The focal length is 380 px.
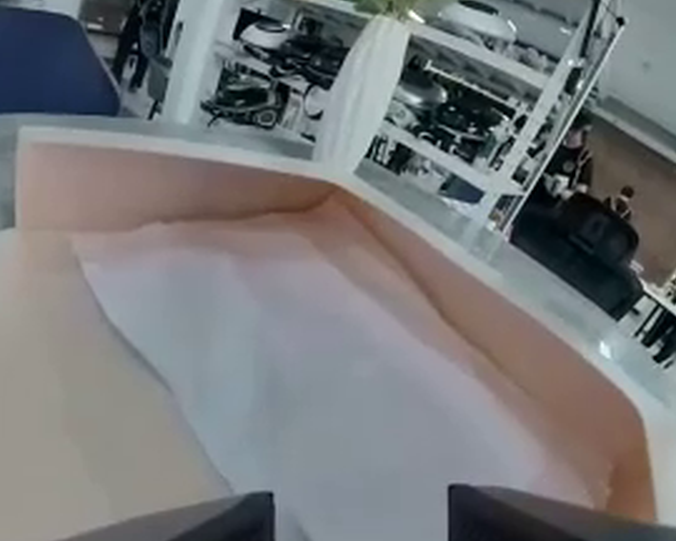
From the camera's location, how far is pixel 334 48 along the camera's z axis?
5.968 feet

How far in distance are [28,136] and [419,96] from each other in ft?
5.665

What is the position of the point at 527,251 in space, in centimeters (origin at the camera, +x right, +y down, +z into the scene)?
(70.6, -8.0, 132.0)

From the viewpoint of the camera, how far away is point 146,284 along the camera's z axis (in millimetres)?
175

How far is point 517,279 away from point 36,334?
48.7cm

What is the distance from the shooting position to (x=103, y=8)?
3919mm

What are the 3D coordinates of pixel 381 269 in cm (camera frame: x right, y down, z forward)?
(2.8, -0.1, 23.7)

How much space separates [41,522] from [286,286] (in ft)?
0.497

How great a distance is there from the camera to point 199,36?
6.862 ft

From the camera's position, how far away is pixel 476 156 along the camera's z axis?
145.2 centimetres

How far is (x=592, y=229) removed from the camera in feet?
3.599

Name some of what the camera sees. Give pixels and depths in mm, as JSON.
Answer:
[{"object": "white sheet", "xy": [319, 351], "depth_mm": 174}]

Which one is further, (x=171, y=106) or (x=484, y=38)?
(x=171, y=106)

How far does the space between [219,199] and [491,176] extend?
52.61 inches

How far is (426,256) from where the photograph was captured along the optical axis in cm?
22.0

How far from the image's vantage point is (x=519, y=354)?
187mm

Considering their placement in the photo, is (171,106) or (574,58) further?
(171,106)

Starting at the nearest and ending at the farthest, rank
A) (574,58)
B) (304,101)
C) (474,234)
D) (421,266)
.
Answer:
(421,266) → (474,234) → (574,58) → (304,101)
